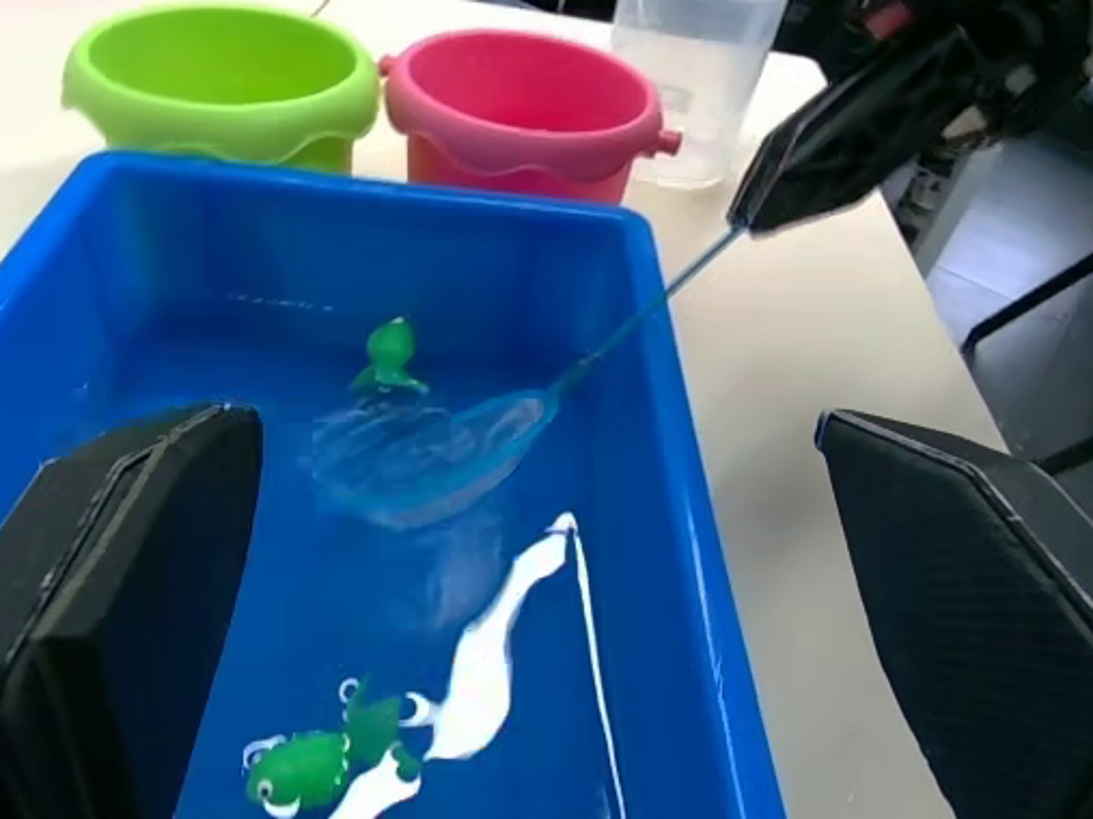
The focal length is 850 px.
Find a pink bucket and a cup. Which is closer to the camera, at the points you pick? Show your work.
Pink bucket: at (516, 141), depth ≈ 31.7 cm
Cup: at (699, 9), depth ≈ 42.6 cm
Compare the depths: 31.7 < 42.6
Answer: pink bucket
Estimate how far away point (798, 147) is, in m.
0.228
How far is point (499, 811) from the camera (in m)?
0.199
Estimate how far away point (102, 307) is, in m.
0.282
